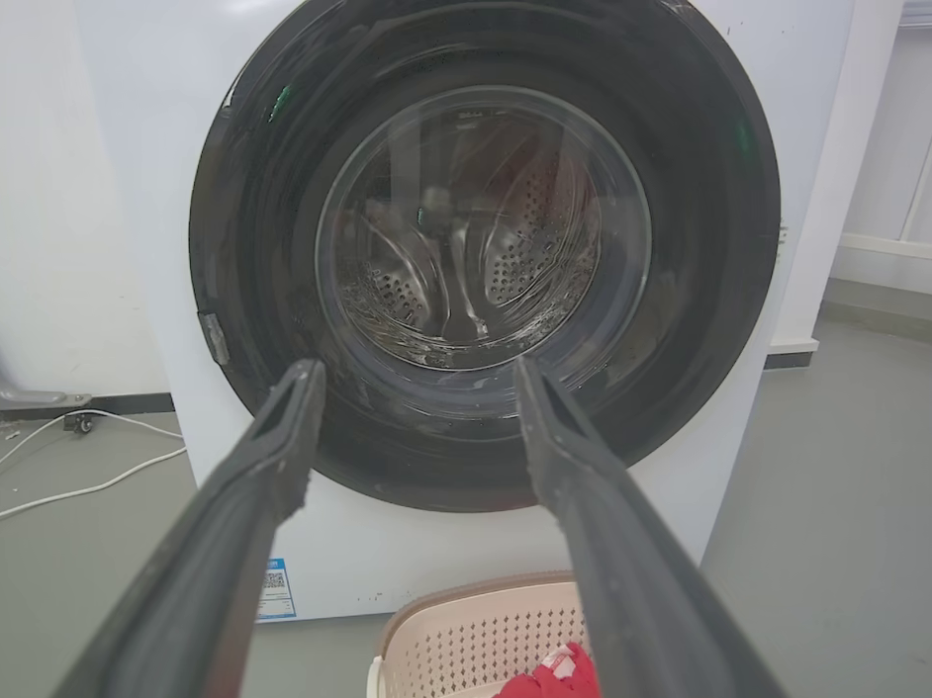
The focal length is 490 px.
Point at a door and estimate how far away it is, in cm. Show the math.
Location: (254, 248)
Endpoints: (189, 256), (776, 256)
Size in the image = 776 − 189 = 587 px
Physical size ≈ 48.9 cm
Depth = focal length × physical size / size in the image = 490 × 48.9 / 587 = 40.8 cm
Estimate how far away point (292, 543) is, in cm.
56.3
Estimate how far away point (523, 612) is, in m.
0.54
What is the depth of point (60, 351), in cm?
106.5
